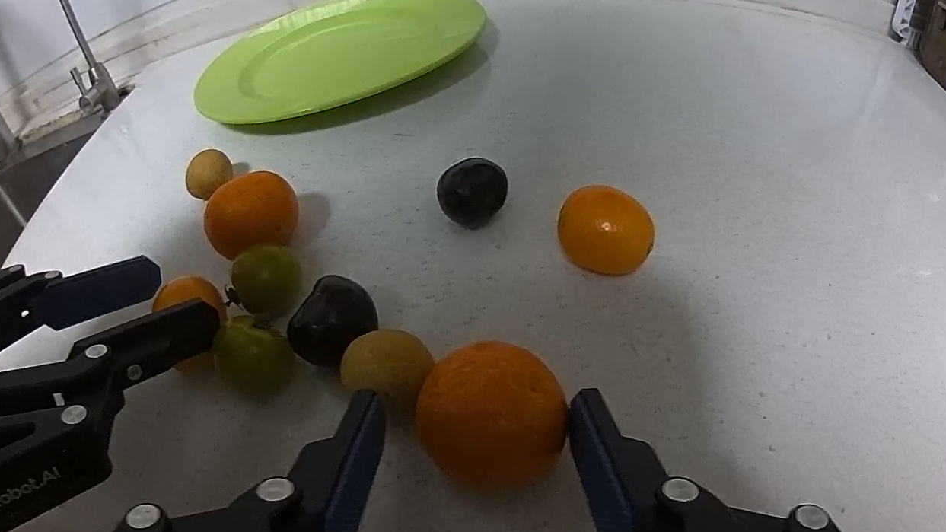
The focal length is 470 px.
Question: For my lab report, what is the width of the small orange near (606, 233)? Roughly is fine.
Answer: 3 centimeters

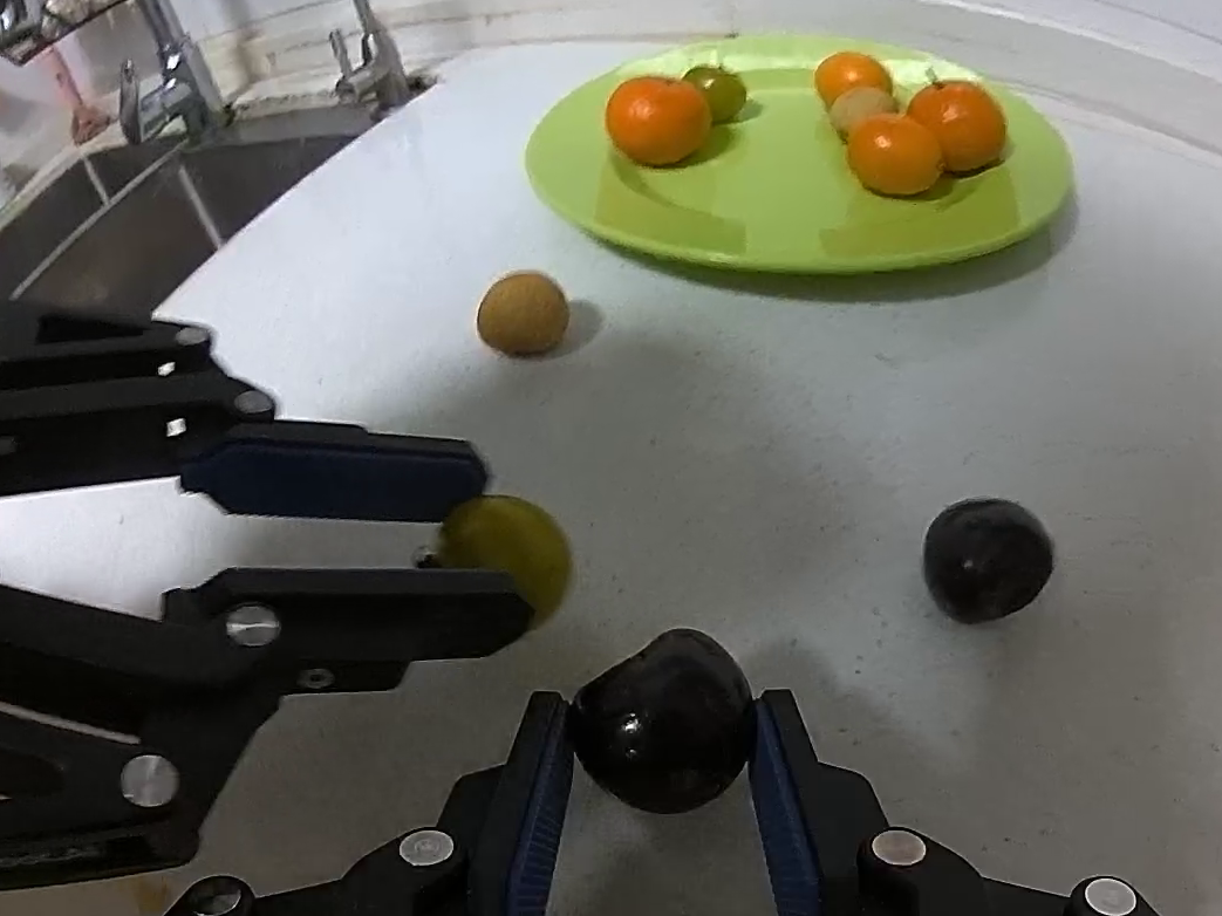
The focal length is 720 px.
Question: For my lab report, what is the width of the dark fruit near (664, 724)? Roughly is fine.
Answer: 3 centimeters

